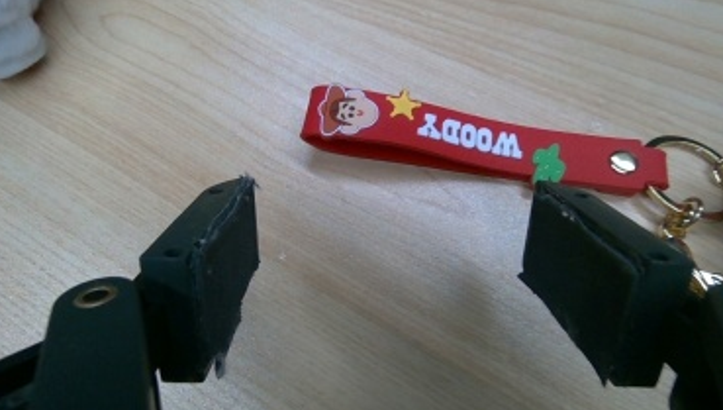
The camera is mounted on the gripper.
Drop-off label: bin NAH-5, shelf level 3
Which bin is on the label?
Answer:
The label says bin NAH-5.
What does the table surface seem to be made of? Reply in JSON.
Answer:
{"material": "wood"}
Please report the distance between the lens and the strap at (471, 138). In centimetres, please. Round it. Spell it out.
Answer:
thirteen centimetres
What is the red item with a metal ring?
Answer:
It is a keychain with a wrist strap.
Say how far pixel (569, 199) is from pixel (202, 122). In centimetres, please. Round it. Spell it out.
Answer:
eleven centimetres
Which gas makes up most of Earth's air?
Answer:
Nitrogen
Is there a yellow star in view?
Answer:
Yes, there is a yellow star in view.
